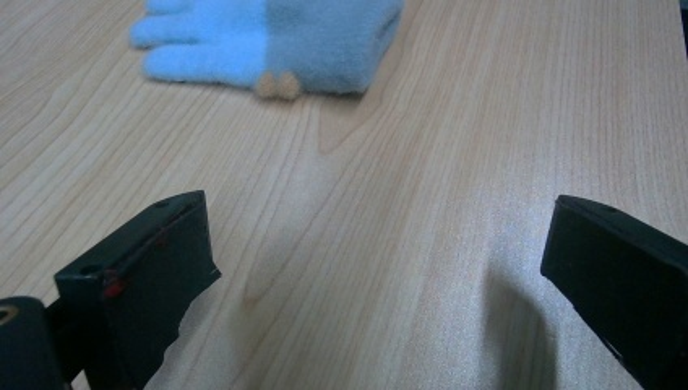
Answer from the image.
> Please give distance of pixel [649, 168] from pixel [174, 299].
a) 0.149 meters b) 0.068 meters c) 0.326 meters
a)
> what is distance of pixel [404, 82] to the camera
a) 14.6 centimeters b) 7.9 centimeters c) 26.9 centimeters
a)
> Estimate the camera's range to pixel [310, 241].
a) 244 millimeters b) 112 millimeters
b)
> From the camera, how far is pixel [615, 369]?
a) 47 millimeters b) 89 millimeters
b)
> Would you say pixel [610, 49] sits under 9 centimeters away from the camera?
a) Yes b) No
b)
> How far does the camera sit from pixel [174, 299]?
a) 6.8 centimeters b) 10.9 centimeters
a)
